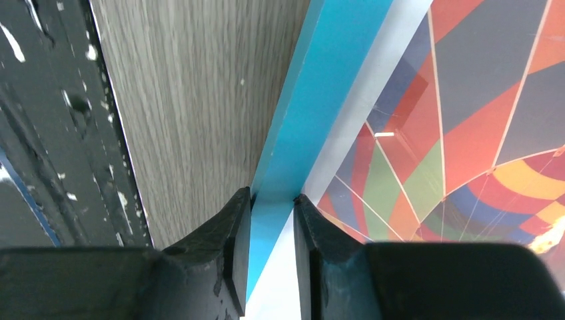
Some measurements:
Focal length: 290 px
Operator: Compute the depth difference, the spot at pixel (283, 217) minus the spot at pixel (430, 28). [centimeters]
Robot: around 3cm
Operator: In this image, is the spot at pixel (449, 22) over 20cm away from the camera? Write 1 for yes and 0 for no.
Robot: 0
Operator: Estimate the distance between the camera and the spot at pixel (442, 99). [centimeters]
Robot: around 14cm
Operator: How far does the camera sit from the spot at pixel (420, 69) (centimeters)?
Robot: around 13cm
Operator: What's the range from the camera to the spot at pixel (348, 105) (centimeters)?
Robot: around 14cm
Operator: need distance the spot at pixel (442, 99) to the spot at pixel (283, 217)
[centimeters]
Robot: around 10cm
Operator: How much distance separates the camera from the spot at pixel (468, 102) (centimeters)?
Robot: around 14cm
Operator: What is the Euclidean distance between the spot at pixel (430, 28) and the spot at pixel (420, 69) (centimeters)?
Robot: around 2cm
